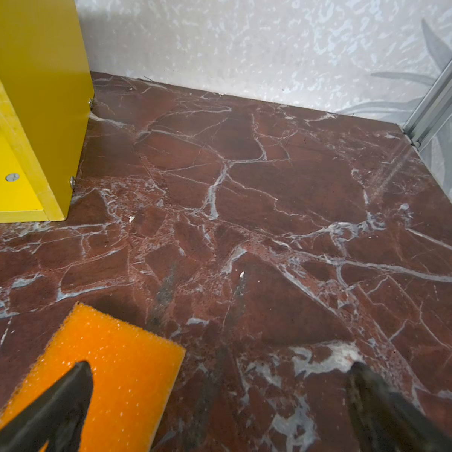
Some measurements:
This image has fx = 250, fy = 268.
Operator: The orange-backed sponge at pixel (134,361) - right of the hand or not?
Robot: nope
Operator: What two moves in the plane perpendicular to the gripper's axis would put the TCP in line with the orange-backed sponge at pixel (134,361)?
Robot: 4.3 centimetres to the left and 3.4 centimetres down.
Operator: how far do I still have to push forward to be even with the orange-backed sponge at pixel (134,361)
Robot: Approximately 3.1 centimetres.
